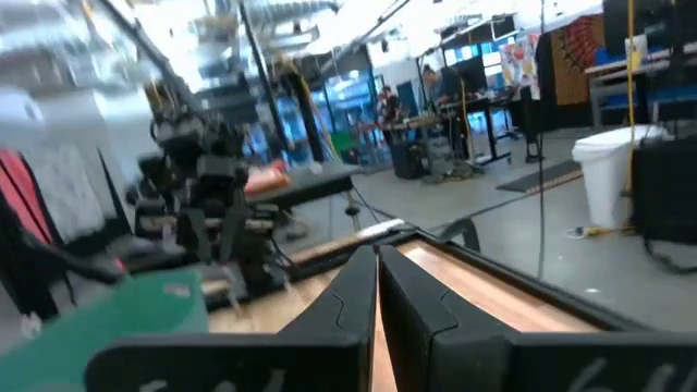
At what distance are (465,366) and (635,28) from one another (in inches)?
119.97

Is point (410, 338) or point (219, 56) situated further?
point (219, 56)

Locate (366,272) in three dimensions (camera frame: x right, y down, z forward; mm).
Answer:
(5, 18, 83)

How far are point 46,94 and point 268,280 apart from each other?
4.529 meters

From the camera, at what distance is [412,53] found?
517.3 cm

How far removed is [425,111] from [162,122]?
4.713 meters

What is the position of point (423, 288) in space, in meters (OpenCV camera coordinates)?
(0.016, 0.019, 0.075)

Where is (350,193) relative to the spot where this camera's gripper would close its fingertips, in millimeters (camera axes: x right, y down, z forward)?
(2, -36, 1272)

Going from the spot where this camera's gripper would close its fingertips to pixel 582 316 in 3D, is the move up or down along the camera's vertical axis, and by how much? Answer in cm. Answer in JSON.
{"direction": "down", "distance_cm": 12.5}

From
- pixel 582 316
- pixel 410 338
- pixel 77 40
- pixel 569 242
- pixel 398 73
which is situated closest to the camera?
pixel 410 338

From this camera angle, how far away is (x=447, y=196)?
3.746 meters

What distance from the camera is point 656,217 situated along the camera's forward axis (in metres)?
1.841

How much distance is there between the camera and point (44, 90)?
3.748 meters

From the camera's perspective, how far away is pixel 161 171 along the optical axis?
0.489m

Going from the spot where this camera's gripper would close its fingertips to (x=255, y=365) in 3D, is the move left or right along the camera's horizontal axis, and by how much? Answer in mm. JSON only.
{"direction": "left", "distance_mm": 20}

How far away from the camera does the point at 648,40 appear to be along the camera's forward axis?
2155mm

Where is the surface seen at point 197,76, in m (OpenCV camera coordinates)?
(-1.951, -1.582, 4.571)

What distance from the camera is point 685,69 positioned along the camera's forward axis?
2.042 meters

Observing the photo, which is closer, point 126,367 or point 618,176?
point 126,367

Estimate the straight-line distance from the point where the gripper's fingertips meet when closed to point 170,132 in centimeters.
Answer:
45.4

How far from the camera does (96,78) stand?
154.29 inches

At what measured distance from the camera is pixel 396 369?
0.268 ft

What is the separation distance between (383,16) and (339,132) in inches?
69.57

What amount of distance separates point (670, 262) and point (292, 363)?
2.319m

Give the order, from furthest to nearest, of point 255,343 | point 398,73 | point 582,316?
point 398,73 → point 582,316 → point 255,343

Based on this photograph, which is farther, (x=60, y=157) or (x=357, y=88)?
(x=357, y=88)

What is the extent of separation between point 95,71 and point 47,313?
433.6cm
